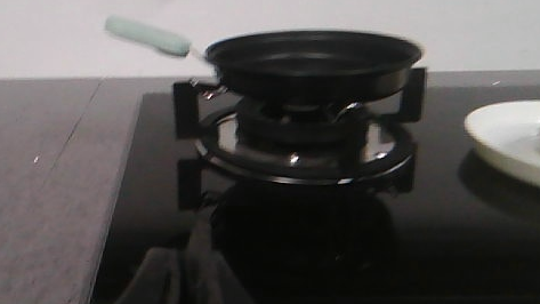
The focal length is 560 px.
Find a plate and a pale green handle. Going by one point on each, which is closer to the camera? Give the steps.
Plate: at (502, 129), depth: about 47.0 cm
Pale green handle: at (125, 28), depth: about 40.3 cm
Compare the depths: 40.3 < 47.0
Answer: pale green handle
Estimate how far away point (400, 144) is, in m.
0.45
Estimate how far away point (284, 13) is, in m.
0.71
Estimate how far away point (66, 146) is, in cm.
50.1
